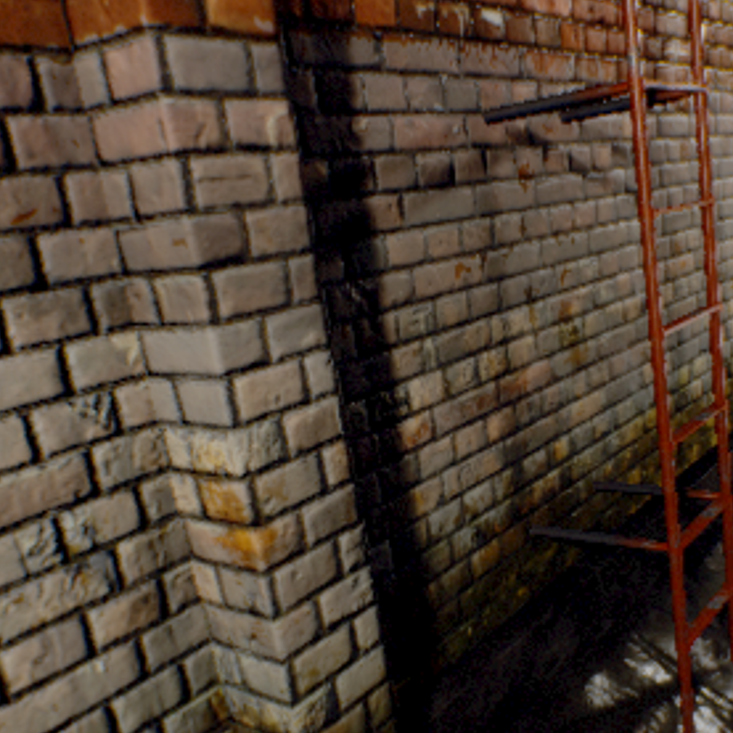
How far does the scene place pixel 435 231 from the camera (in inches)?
89.3

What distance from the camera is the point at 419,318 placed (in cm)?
223

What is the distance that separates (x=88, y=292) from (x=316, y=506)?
56 centimetres

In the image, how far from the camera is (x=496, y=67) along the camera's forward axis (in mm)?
2454

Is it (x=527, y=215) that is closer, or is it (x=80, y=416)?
(x=80, y=416)

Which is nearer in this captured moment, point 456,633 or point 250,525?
point 250,525

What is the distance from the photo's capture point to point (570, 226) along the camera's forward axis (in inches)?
110

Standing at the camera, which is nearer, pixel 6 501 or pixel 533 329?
pixel 6 501

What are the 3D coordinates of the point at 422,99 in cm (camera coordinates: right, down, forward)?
(16, -67, 222)

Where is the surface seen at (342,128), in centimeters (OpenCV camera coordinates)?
(-4, -54, 202)

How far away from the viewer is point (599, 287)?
294cm

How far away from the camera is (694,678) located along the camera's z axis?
2593mm

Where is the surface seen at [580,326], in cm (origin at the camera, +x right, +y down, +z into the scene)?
(75, -13, 285)

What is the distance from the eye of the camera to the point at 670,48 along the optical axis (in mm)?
3303

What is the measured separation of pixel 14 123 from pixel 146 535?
2.43 ft

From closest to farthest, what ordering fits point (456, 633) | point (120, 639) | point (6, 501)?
point (6, 501)
point (120, 639)
point (456, 633)

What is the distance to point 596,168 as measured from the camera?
9.52ft

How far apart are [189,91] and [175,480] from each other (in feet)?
2.30

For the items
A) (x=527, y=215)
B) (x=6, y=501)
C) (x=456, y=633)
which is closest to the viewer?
(x=6, y=501)

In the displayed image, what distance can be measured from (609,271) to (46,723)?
7.47ft

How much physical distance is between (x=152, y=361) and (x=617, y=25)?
219 cm

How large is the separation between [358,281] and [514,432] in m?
0.79

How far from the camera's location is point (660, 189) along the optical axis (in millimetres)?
3285
